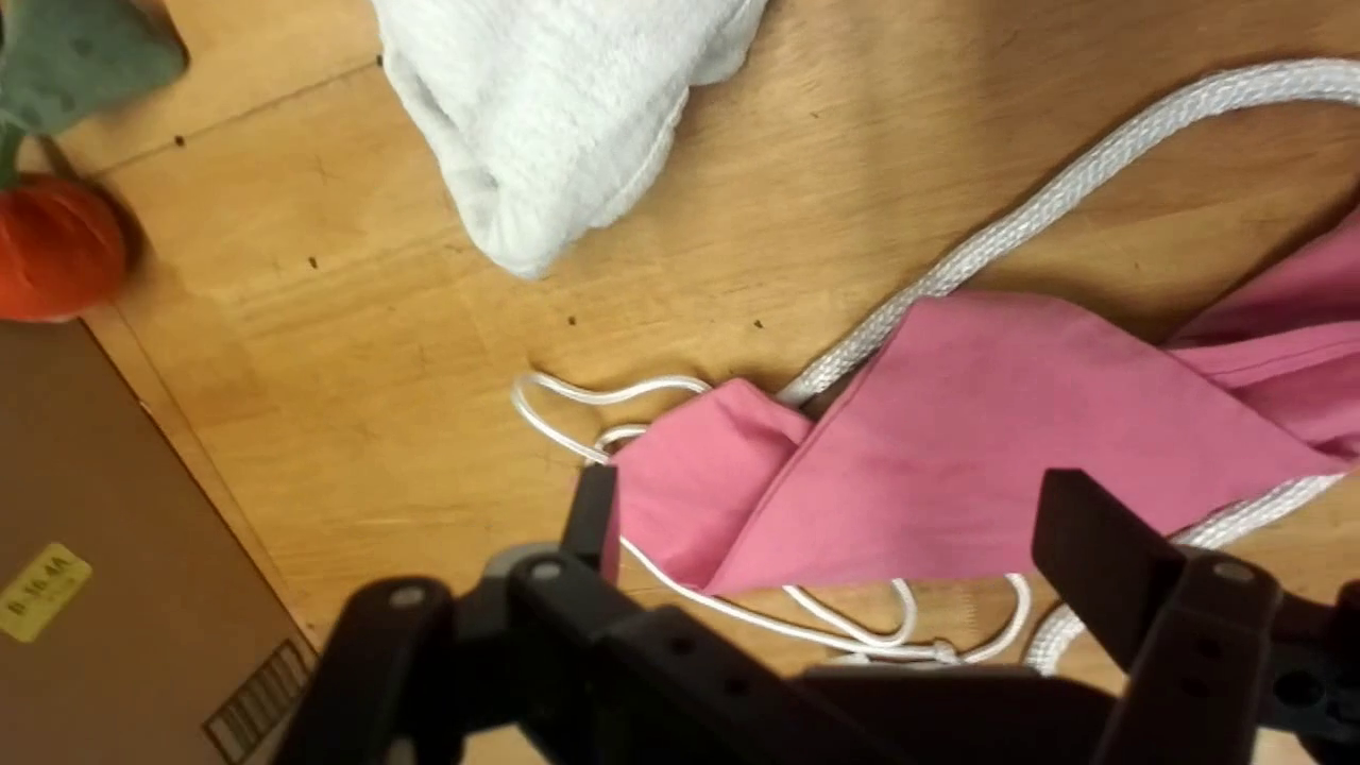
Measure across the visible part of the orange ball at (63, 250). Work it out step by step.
Real size ≈ 7.0 cm
Edge pixels: (63, 180), (63, 319)
Apparent size = 319 − 180 = 139 px
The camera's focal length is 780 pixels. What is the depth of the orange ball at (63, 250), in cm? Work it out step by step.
Distance = focal length × real size / apparent size = 780 × 7.0 / 139 = 39.3 cm
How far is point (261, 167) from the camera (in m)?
0.392
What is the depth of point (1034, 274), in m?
0.327
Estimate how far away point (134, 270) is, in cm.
43.8
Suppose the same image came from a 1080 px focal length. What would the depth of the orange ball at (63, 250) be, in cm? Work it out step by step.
Distance = focal length × real size / apparent size = 1080 × 7.0 / 139 = 54.4 cm
